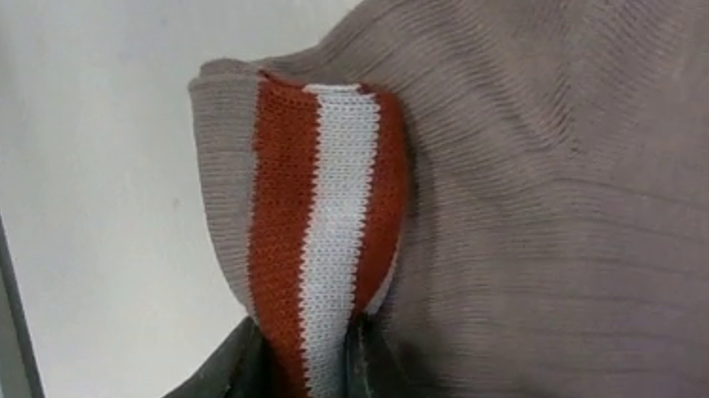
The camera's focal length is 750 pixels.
**Counting pixel rows from the top of the image, which of the red-and-white striped cuff at x=323, y=262 or the socks at x=662, y=165 has the higher row index?**
the red-and-white striped cuff

**When the gripper slides sideways to push the socks at x=662, y=165, which side of the gripper leads, right or left, from the camera's view?**
right

**Suppose the socks at x=662, y=165 is pushed on its left side, camera view. Does it slide toward the red-and-white striped cuff at x=323, y=262?**
no

